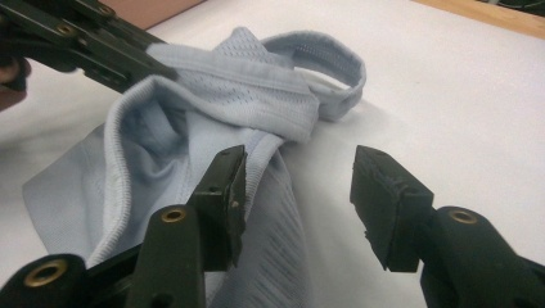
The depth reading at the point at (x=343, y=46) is 211 mm.
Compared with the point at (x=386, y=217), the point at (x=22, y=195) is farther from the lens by 139 mm.
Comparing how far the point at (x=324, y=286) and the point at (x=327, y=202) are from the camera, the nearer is the point at (x=324, y=286).
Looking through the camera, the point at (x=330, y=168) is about 217 mm away.
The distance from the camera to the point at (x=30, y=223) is 201 mm.
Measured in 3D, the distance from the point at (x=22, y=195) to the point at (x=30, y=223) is 30 mm.
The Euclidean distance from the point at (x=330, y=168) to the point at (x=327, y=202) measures 29 mm.
